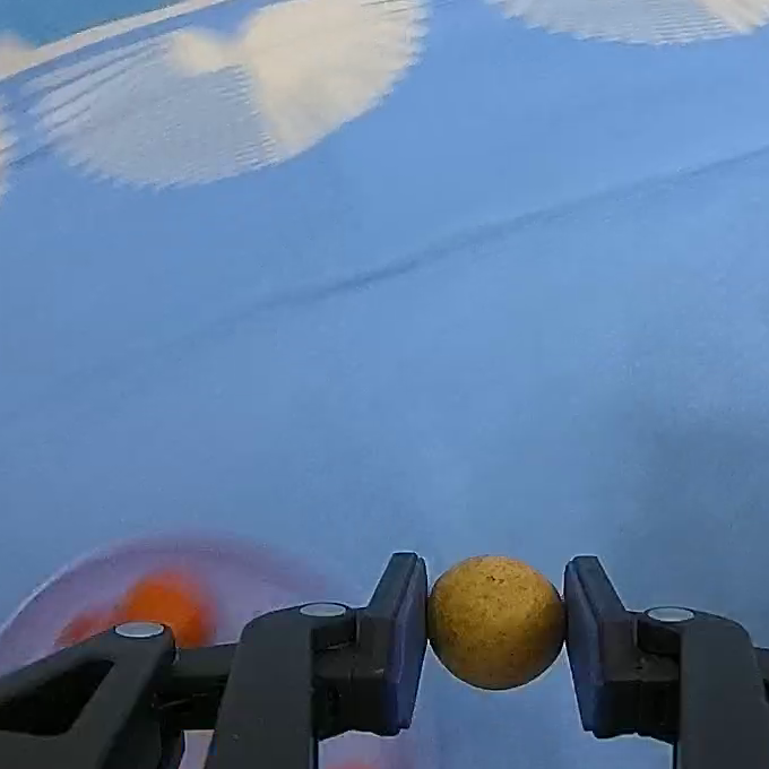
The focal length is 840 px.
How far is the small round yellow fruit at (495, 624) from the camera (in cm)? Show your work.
Real span ≈ 2.2 cm
Edge pixels: (495, 556), (495, 690)
Span in the image = 690 − 556 = 134 px
Distance = focal length × real span ÷ span in the image = 840 × 2.2 ÷ 134 = 13.8 cm
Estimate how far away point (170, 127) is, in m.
0.489
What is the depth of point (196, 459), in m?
0.365
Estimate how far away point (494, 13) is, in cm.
52.6
